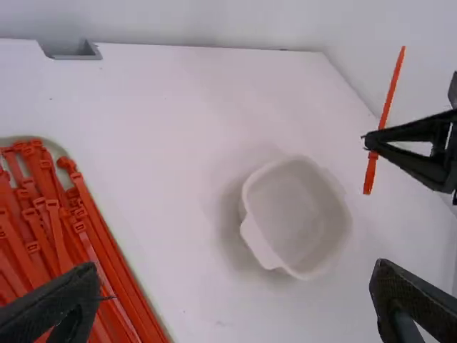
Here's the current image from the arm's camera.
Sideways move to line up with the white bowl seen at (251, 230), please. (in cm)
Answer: Right by 1.8 cm.
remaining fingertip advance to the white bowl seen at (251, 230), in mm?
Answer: 172 mm.
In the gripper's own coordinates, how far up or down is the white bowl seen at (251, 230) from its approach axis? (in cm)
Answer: Down by 11.3 cm.
